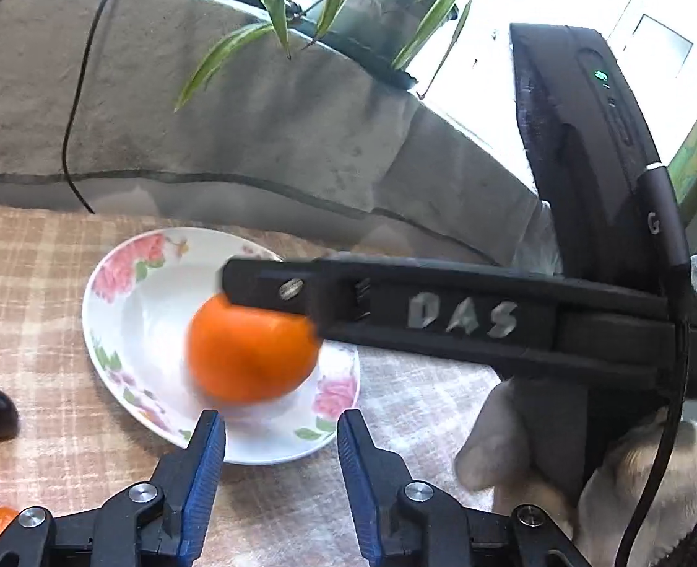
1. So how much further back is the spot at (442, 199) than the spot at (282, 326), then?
33.5cm
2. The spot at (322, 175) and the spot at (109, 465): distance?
30.5cm
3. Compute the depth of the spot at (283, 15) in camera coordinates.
16.1cm
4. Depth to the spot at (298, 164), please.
35.3cm
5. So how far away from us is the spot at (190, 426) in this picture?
16.4cm
